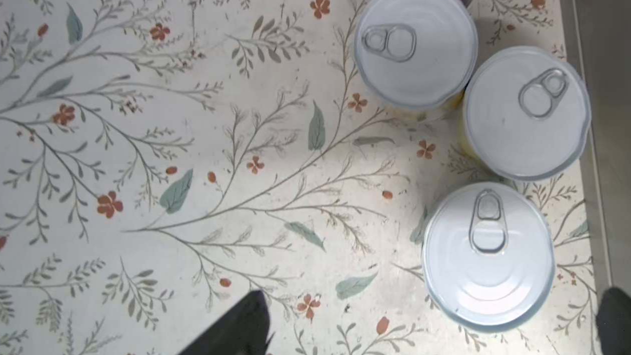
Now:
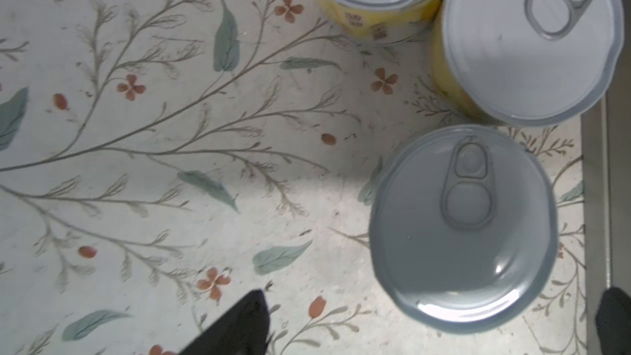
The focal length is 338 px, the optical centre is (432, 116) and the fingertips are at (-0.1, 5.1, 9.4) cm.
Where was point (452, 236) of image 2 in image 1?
[478, 261]
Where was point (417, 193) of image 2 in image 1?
[452, 232]
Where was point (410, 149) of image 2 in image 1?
[445, 202]
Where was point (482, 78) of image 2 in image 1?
[493, 149]
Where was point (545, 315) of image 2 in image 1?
[565, 335]
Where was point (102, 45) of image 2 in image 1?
[238, 137]
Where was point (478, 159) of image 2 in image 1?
[493, 205]
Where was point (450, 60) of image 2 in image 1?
[470, 138]
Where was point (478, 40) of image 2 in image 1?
[488, 123]
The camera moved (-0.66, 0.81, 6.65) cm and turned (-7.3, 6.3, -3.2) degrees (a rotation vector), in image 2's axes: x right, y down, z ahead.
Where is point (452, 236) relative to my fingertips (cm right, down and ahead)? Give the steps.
In image 1: (478, 261)
Lens distortion: small, but non-square pixels can throw off triangulation
Estimated depth ~ 13.0 cm
Right of the camera ~ 0.8 cm
Down from the camera ~ 4.3 cm
From the fingertips = (right, down, depth) - fingertips = (0.8, 4.3, 13.0) - (-0.1, 5.1, 9.4) = (0.9, -0.8, 3.6) cm
Between the fingers? no
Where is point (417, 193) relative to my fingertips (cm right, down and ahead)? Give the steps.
In image 1: (452, 232)
Lens distortion: small
Without the rotation = (452, 232) rotated by (7.3, -6.3, 3.2) degrees = (410, 186)
Disparity in x = 410 - 417 = -7 px, too small to triangulate
Estimated depth ~ 12.9 cm
Right of the camera = (x - centre x) * depth / focal length = (417 - 432) * 12.9 / 338 = -0.6 cm
Down from the camera = (y - centre y) * depth / focal length = (193 - 116) * 12.9 / 338 = 2.9 cm
From the fingertips = (right, down, depth) - fingertips = (-0.6, 2.9, 12.9) - (-0.1, 5.1, 9.4) = (-0.5, -2.2, 3.5) cm
Between the fingers? no
